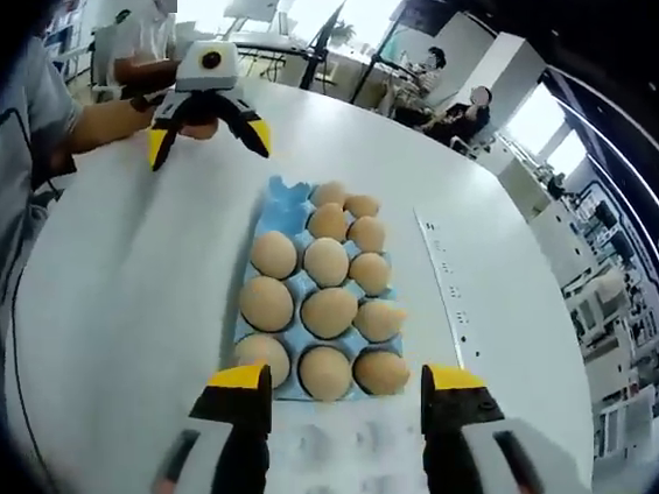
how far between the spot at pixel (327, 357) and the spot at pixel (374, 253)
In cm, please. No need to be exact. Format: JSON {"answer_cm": 11}
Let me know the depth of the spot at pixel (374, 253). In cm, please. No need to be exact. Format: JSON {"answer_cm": 24}
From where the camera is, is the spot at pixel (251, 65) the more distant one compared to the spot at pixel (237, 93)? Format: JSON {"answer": true}
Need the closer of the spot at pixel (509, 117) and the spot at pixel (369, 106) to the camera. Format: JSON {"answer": "spot at pixel (369, 106)"}
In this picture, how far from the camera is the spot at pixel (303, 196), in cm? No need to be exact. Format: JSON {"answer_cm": 29}
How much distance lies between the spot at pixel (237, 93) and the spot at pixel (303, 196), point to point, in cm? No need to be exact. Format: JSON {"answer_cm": 16}
